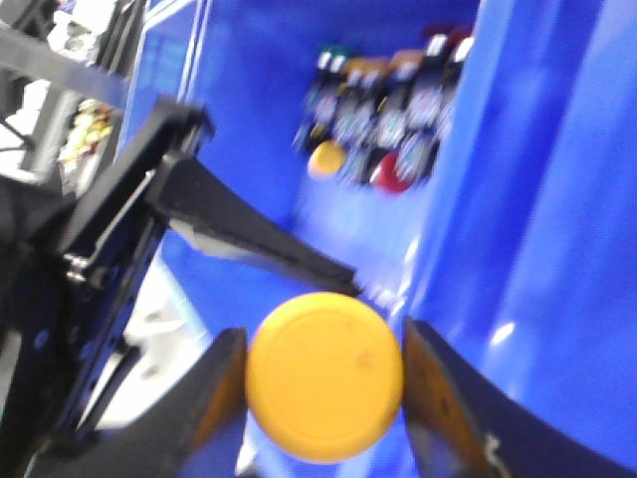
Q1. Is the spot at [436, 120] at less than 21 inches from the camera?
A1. yes

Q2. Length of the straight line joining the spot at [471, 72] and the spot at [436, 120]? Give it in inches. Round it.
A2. approximately 9 inches

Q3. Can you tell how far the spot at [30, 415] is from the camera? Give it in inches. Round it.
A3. approximately 6 inches

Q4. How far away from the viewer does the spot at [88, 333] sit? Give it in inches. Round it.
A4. approximately 6 inches

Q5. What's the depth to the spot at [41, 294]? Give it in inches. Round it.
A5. approximately 6 inches

